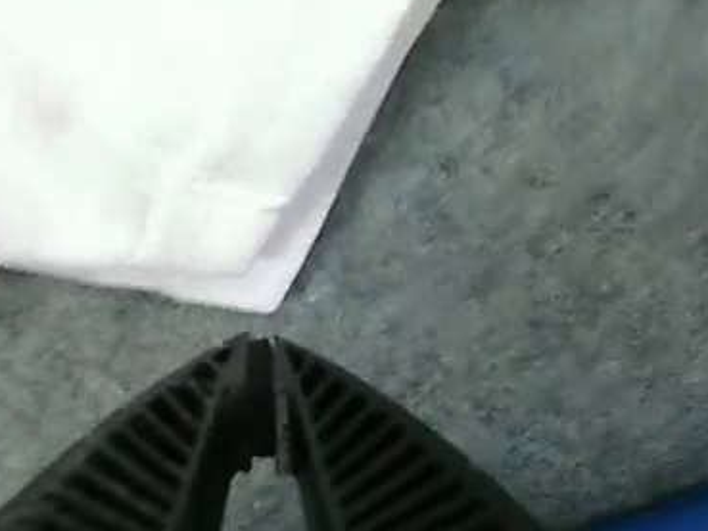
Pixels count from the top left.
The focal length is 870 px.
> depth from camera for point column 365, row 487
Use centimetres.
Close to 10.0 centimetres.
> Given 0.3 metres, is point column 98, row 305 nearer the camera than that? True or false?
True
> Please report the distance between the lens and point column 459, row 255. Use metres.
The depth is 0.165 metres.
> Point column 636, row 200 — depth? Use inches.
6.4 inches from the camera.
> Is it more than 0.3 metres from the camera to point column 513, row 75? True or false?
False
